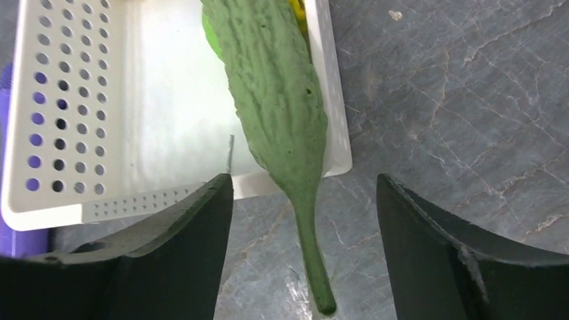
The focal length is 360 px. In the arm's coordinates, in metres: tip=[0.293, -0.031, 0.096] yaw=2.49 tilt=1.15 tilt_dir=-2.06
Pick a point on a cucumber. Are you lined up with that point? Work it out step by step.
Cucumber: pixel (265, 56)
Where the gripper would land, going straight down: (304, 180)
Gap right in the picture ≈ -0.008 m
Gap up in the picture ≈ 0.047 m
Picture right, in the arm's axes = (cos(yaw), sin(yaw)) = (cos(2.49), sin(2.49)) = (-0.795, 0.606)
Picture up, in the arm's axes = (-sin(yaw), cos(yaw)) = (-0.606, -0.795)
Move = gap right × picture right + gap up × picture up = -0.008 × (-0.795, 0.606) + 0.047 × (-0.606, -0.795) = (-0.022, -0.042) m
Goal = tip + move = (0.293, -0.031) + (-0.022, -0.042) = (0.271, -0.073) m
Distance to move = √((-0.022)² + (-0.042)²) = 0.047 m
Lined up (within 0.02 m)? 0.047 ≥ 0.02, so no
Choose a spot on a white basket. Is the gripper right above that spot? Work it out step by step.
White basket: pixel (122, 99)
Where the gripper would land, going straight down: (304, 180)
Gap right in the picture ≈ -0.193 m
Gap up in the picture ≈ 0.084 m
Picture right, in the arm's axes = (cos(yaw), sin(yaw)) = (cos(2.49), sin(2.49)) = (-0.795, 0.606)
Picture up, in the arm's axes = (-sin(yaw), cos(yaw)) = (-0.606, -0.795)
Move = gap right × picture right + gap up × picture up = -0.193 × (-0.795, 0.606) + 0.084 × (-0.606, -0.795) = (0.103, -0.184) m
Goal = tip + move = (0.293, -0.031) + (0.103, -0.184) = (0.396, -0.215) m
Distance to move = √(0.103² + (-0.184)²) = 0.211 m
Lined up (within 0.02 m)? 0.211 ≥ 0.02, so no
